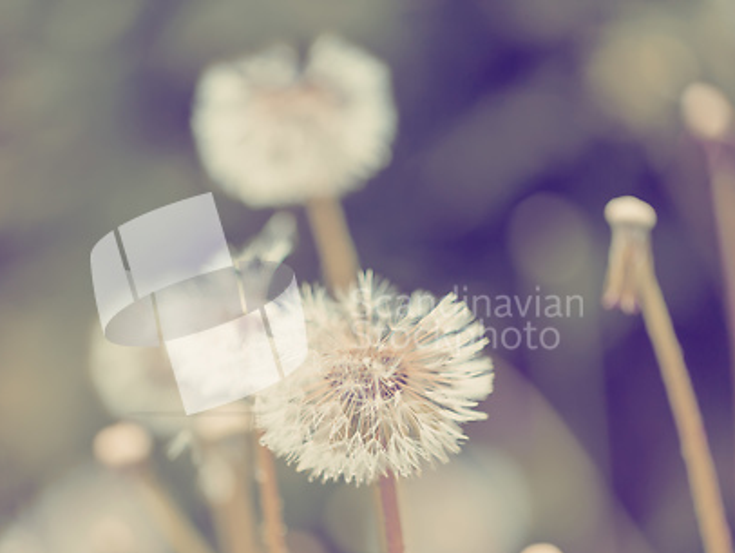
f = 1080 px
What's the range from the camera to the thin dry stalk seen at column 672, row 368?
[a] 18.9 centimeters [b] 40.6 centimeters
[a] 18.9 centimeters
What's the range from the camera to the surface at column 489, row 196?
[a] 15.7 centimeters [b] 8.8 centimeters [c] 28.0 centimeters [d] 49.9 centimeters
[c] 28.0 centimeters
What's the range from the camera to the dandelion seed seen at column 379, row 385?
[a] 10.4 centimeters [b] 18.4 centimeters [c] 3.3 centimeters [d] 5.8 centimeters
[b] 18.4 centimeters
